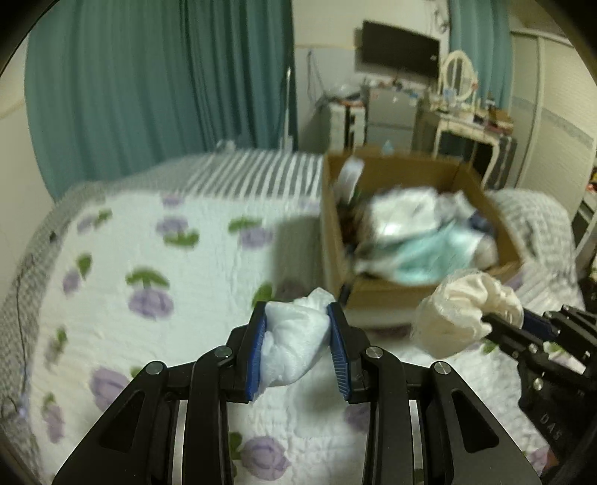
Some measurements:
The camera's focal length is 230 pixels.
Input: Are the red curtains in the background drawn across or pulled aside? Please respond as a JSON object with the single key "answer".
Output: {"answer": "The curtains in the background are not red; they are teal."}
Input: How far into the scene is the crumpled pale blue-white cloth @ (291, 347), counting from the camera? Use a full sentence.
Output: From the viewpoint of this photo, the crumpled pale blue-white cloth @ (291, 347) is 99 millimeters away.
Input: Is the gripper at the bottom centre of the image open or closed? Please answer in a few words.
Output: Partly open, around a white item
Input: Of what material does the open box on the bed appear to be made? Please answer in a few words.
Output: Brown cardboard
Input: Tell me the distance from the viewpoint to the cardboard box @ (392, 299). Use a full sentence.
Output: The camera is separated from the cardboard box @ (392, 299) by 169 millimeters.
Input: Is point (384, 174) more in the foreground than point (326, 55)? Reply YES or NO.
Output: YES
